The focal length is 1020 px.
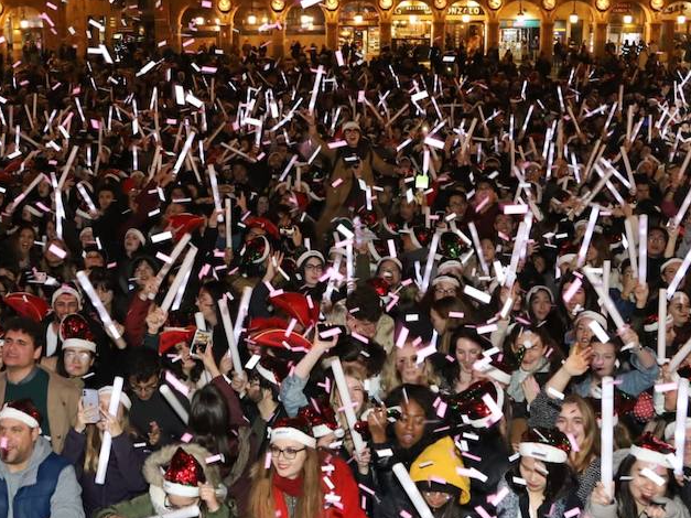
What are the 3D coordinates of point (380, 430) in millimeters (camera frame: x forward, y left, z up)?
(5456, -180, -902)

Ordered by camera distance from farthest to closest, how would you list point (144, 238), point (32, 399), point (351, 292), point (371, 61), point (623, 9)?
1. point (623, 9)
2. point (371, 61)
3. point (144, 238)
4. point (351, 292)
5. point (32, 399)

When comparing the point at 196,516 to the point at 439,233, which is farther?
the point at 439,233

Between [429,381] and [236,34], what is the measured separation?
43.2m

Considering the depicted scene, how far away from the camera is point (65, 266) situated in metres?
8.54

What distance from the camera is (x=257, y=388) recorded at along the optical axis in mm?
6403

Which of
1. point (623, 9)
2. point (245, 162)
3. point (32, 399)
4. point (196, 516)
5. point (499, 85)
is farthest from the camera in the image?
point (623, 9)

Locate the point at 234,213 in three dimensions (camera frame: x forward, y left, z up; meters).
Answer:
(10.69, 1.18, 0.48)

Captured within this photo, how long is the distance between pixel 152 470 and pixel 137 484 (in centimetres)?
32

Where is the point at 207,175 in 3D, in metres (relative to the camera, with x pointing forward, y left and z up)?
(12.72, 1.74, 1.05)

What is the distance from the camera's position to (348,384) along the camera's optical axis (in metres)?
5.80

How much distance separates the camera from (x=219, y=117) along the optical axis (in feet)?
60.3

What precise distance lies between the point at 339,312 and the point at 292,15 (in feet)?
136

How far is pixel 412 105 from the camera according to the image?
1959 centimetres

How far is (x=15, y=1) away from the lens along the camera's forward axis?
152ft

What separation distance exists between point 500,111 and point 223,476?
1388 centimetres

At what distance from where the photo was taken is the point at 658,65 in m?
29.2

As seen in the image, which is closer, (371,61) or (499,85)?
(499,85)

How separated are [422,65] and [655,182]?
53.3ft

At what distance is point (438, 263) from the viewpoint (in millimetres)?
8878

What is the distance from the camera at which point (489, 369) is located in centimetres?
575

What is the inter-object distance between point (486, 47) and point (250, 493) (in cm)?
4536

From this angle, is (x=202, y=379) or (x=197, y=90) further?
(x=197, y=90)
